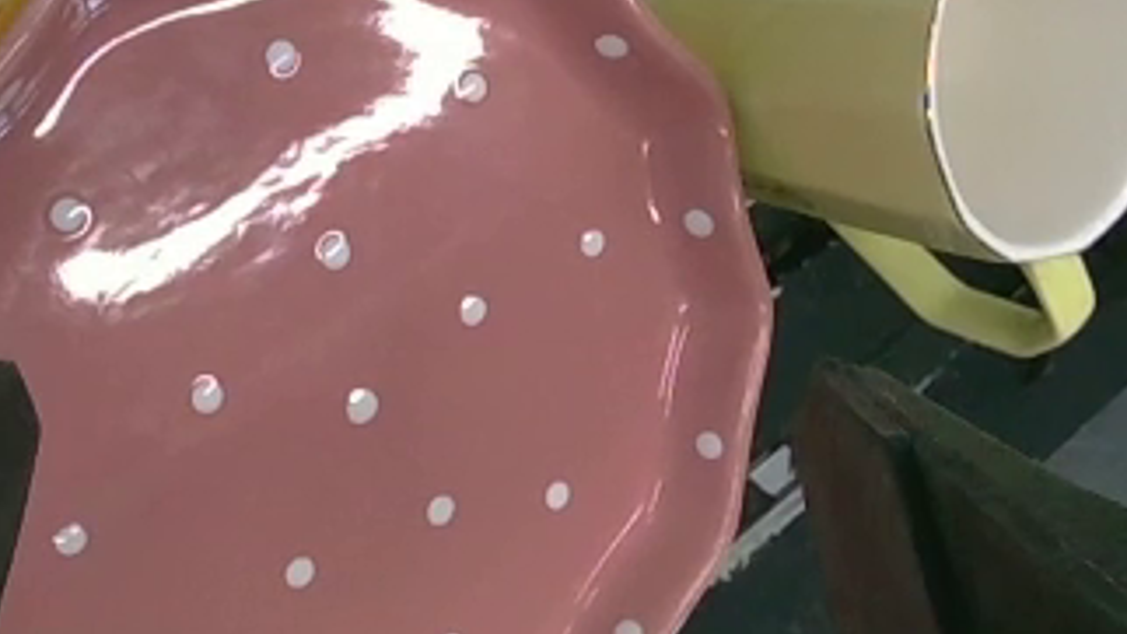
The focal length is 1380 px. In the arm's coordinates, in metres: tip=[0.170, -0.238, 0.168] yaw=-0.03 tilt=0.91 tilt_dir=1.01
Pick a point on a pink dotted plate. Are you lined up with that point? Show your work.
Pink dotted plate: at (334, 197)
Spot straight below the gripper: (97, 266)
Offset right in the picture ~ 0.046 m
Offset up in the picture ~ 0.009 m
Picture right, in the arm's axes = (cos(yaw), sin(yaw)) = (cos(-0.03), sin(-0.03)) = (1.000, -0.030)
Picture up, in the arm's axes = (-sin(yaw), cos(yaw)) = (0.030, 1.000)
Move = offset right * picture right + offset up * picture up = 0.046 * (1.000, -0.030) + 0.009 * (0.030, 1.000) = (0.046, 0.008) m
New position = tip + move = (0.170, -0.238) + (0.046, 0.008) = (0.216, -0.230) m
Distance to move = sqrt(0.046**2 + 0.008**2) = 0.047 m
Lined up (within 0.02 m)? 0.047 >= 0.02, so no
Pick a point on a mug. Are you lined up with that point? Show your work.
Mug: at (925, 64)
Spot straight below the gripper: (97, 266)
Offset right in the picture ~ 0.134 m
Offset up in the picture ~ 0.035 m
Picture right, in the arm's axes = (cos(yaw), sin(yaw)) = (cos(-0.03), sin(-0.03)) = (1.000, -0.030)
Picture up, in the arm's axes = (-sin(yaw), cos(yaw)) = (0.030, 1.000)
Move = offset right * picture right + offset up * picture up = 0.134 * (1.000, -0.030) + 0.035 * (0.030, 1.000) = (0.135, 0.031) m
New position = tip + move = (0.170, -0.238) + (0.135, 0.031) = (0.305, -0.207) m
Distance to move = sqrt(0.135**2 + 0.031**2) = 0.139 m
Lined up (within 0.02 m)? 0.139 >= 0.02, so no
